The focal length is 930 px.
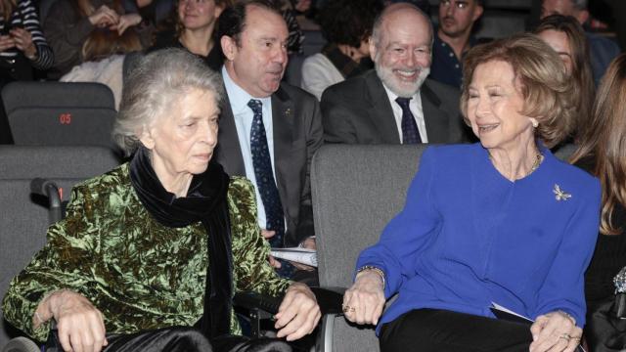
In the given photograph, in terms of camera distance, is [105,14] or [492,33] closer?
[105,14]

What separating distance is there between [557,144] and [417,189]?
2.26ft

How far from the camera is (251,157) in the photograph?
3.84 meters

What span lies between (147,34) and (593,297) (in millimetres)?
4049

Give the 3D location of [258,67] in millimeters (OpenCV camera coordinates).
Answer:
(-232, -463, 3965)

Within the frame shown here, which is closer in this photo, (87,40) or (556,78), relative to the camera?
(556,78)

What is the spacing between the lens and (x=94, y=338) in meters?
2.37

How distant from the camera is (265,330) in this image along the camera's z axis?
10.8 feet

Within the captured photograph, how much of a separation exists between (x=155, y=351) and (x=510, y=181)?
4.23ft

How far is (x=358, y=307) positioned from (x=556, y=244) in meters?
0.71

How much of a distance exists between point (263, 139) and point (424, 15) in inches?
44.1

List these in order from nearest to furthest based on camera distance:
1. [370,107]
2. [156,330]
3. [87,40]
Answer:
[156,330] → [370,107] → [87,40]

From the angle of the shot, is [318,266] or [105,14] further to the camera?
[105,14]

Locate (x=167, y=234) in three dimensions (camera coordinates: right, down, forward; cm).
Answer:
(-44, 18, 281)

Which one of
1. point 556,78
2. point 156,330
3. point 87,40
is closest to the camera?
point 156,330

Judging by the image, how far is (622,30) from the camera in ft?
26.3

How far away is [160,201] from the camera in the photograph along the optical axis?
2789 millimetres

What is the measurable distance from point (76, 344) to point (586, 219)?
1.64 metres

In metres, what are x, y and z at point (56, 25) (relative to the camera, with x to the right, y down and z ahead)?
(-1.74, -1.02, 6.28)

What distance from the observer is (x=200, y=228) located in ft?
9.48

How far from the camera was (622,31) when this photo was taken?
316 inches

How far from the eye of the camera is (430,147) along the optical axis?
3.18 metres

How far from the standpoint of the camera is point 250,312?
9.45ft
